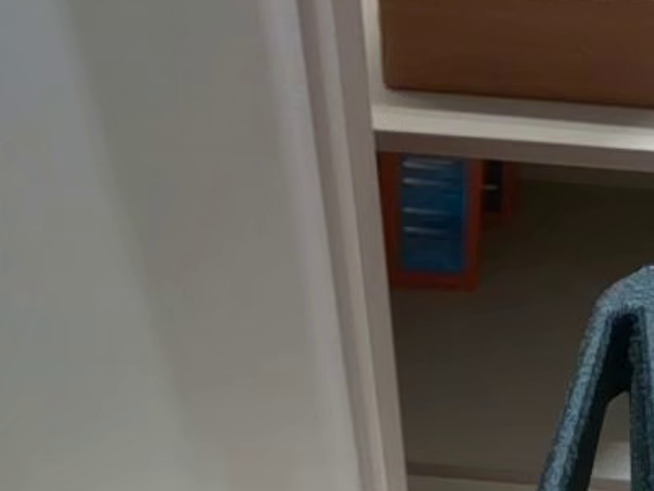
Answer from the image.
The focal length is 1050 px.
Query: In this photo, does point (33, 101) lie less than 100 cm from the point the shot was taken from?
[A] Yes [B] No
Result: A
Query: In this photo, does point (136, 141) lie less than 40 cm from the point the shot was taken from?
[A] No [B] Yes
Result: A
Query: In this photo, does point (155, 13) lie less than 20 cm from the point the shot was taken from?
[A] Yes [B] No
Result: B
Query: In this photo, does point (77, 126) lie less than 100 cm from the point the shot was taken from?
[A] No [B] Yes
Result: B
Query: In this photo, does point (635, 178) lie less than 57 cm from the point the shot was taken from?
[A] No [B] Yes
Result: A
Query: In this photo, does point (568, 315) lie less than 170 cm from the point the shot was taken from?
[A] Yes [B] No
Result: A
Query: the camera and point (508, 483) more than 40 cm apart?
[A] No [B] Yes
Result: B
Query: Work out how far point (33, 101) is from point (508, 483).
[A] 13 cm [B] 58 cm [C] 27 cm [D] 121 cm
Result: B
